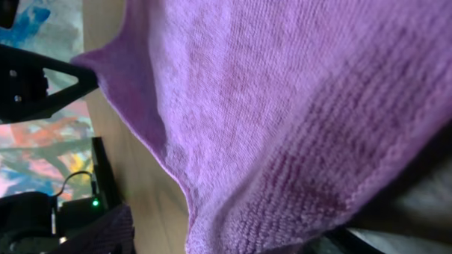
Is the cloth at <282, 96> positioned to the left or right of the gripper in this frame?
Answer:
right
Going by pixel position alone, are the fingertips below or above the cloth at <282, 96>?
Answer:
below
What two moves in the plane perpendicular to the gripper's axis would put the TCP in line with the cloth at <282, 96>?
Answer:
29 mm right, then 44 mm up
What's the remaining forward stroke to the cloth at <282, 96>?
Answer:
approximately 23 mm
